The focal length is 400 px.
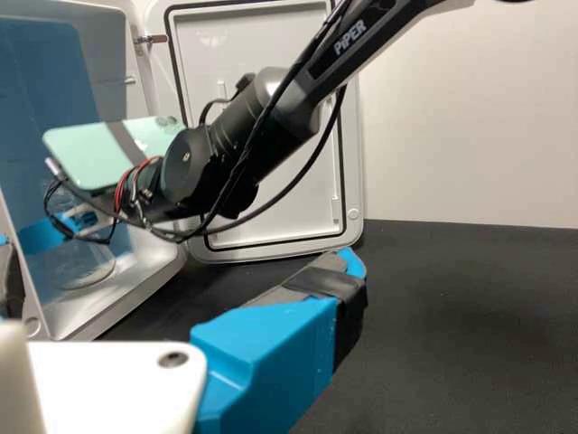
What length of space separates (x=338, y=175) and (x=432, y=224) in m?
0.212

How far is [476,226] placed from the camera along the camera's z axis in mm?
660

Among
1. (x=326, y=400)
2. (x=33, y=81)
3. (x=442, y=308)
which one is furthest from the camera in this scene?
(x=33, y=81)

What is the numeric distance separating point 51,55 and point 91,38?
73 mm

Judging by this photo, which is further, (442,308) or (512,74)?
(512,74)

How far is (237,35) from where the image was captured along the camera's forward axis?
50.9 cm

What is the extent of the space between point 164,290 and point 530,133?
0.579 m

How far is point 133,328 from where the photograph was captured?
0.474 meters

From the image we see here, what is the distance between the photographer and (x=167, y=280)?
0.563 meters

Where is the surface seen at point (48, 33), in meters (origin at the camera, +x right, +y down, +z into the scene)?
(-0.306, -0.236, 0.525)

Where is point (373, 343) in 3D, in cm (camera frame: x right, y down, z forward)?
(8.6, 12.4, 40.4)

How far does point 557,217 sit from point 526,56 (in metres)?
0.248

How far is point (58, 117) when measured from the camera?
1.848ft

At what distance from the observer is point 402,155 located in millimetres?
684

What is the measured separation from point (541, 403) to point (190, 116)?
1.567 ft

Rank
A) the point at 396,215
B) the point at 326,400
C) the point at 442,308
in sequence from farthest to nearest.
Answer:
the point at 396,215 → the point at 442,308 → the point at 326,400

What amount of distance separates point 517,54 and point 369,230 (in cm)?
33.1

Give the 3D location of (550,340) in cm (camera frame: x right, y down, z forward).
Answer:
(24.7, 11.4, 38.5)

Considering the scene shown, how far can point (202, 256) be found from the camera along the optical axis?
59.4cm

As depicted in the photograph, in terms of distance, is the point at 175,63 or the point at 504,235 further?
the point at 504,235

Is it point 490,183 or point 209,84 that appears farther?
point 490,183

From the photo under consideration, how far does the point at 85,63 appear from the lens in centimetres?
52.5

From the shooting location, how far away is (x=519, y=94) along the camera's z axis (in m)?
0.599
